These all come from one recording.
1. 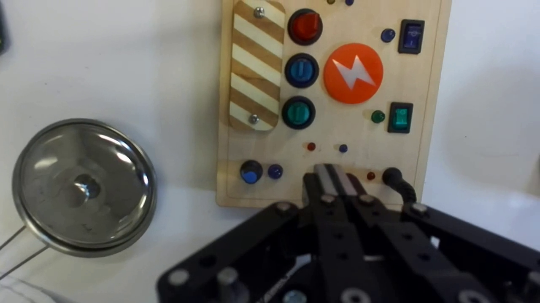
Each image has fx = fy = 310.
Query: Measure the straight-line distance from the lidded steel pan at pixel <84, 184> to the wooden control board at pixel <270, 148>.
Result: Best guess: 128 millimetres.
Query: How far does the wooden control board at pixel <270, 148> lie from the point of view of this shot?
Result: Looks like 215 millimetres.
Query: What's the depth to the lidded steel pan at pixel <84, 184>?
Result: It's about 209 millimetres away.
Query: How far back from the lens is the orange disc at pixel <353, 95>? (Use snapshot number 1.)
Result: Roughly 208 millimetres.
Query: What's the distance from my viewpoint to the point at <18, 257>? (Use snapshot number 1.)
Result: Looks like 247 millimetres.
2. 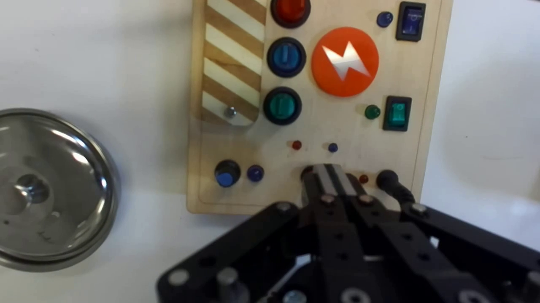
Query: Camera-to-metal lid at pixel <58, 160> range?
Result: Its depth is about 177 millimetres.
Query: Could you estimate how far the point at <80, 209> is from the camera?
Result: 186 millimetres or so.
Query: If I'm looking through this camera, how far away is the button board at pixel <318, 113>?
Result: Looks like 186 millimetres.
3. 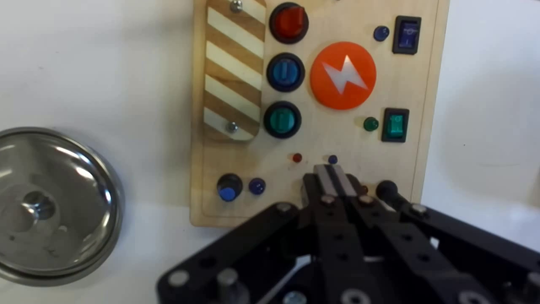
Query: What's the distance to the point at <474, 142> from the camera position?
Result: 231 millimetres or so.
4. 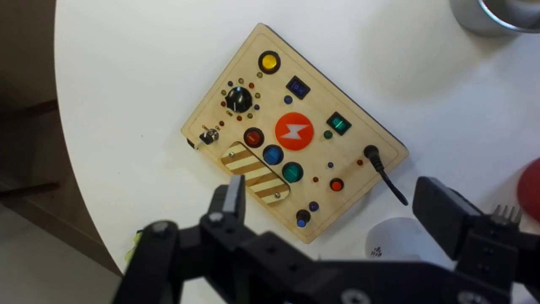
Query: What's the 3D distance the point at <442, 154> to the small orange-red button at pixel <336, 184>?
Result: 113 millimetres or so.
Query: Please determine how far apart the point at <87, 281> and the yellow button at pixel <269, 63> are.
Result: Straight line: 1516 millimetres.
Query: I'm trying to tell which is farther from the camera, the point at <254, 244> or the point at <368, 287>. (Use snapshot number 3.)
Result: The point at <254, 244>, I'd say.
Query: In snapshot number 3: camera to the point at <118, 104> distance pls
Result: Looks like 207 millimetres.
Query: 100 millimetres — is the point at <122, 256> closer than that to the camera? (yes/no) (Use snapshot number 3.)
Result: no
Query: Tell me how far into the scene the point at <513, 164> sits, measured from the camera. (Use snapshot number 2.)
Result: That's 234 millimetres.
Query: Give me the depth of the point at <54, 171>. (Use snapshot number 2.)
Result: Approximately 178 millimetres.
